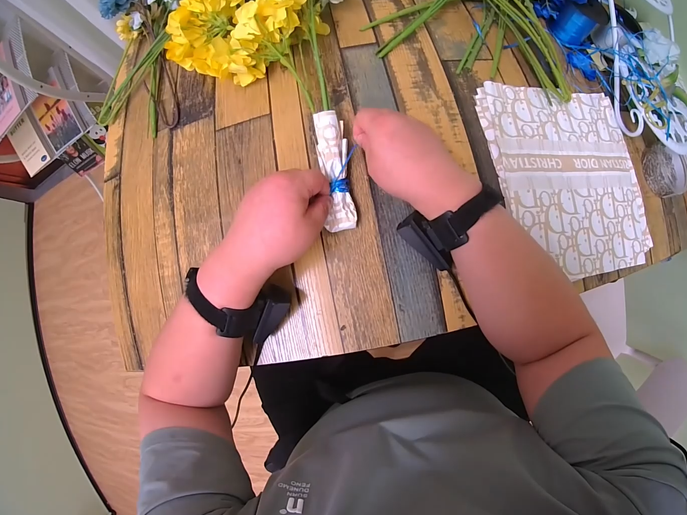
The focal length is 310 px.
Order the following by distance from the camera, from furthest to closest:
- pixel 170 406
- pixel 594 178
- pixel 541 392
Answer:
1. pixel 594 178
2. pixel 170 406
3. pixel 541 392

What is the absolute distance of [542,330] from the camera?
0.250 m

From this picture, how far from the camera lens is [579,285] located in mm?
334

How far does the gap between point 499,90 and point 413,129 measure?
18.4cm

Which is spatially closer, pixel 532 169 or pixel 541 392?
pixel 541 392

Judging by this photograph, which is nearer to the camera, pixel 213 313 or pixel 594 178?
pixel 213 313

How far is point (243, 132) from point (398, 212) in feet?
0.779

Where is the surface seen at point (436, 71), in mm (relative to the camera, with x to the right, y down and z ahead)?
(128, -261, 363)

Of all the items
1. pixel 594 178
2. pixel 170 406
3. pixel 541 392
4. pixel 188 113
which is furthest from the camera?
pixel 188 113

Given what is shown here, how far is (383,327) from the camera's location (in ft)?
1.176

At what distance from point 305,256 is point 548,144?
0.362 meters

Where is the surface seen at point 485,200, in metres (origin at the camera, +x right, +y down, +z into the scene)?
(0.133, -0.054, 0.266)

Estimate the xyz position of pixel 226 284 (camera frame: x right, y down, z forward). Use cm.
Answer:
(-11.2, 2.6, 28.1)

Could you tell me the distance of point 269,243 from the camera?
279mm

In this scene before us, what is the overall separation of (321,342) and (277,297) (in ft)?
0.266

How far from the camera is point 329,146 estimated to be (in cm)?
33.9

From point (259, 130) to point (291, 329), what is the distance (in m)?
0.265

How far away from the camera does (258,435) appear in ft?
3.588

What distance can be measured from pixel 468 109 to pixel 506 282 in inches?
9.59

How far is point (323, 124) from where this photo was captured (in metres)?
0.336

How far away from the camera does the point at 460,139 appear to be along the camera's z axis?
14.09 inches

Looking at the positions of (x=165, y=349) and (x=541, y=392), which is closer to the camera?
(x=541, y=392)

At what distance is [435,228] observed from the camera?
29.1 centimetres
